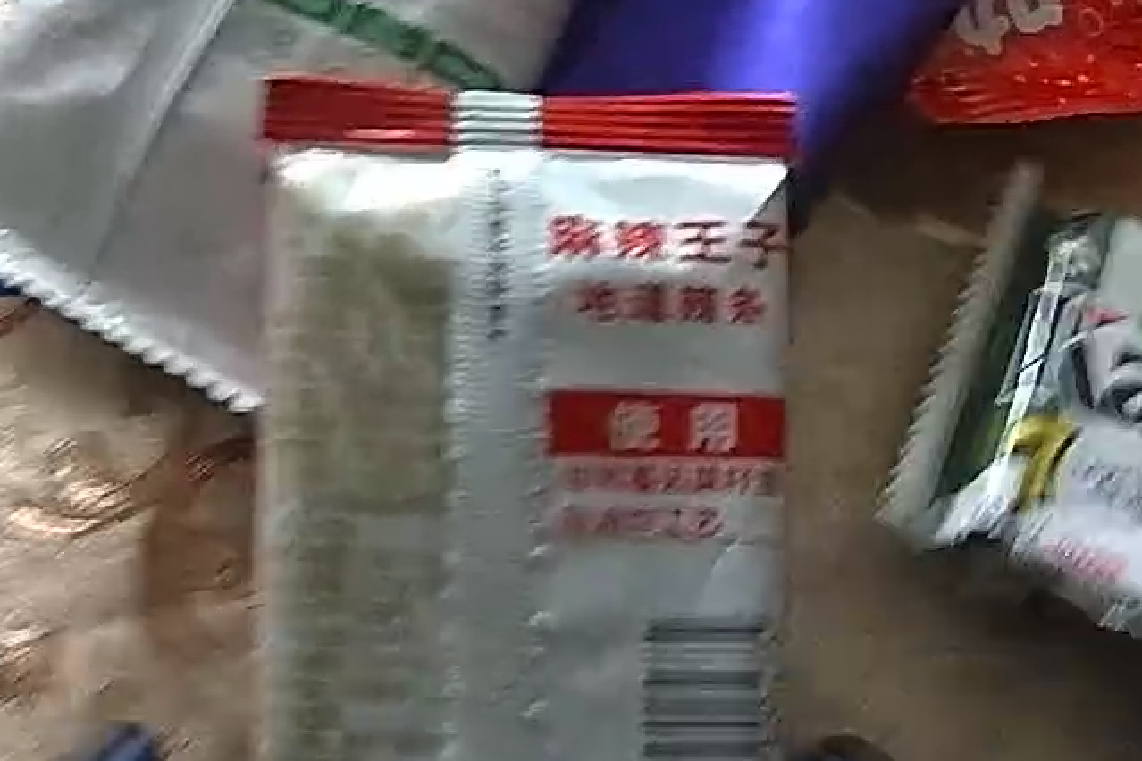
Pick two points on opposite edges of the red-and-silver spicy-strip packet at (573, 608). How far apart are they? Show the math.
Real span ≈ 5.1 cm
Edges: (263, 603), (778, 612)
Span in the image = √((778 - 263)² + (612 - 603)²) = 515 px
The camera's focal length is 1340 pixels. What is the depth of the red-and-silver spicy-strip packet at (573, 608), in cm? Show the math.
Distance = focal length × real span / span in the image = 1340 × 5.1 / 515 = 13.3 cm
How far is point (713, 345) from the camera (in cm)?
13.1
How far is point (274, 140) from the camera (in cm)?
13.7
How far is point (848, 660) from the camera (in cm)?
15.8
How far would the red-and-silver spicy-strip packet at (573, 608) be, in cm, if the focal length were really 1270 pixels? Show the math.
Distance = focal length × real span / span in the image = 1270 × 5.1 / 515 = 12.6 cm
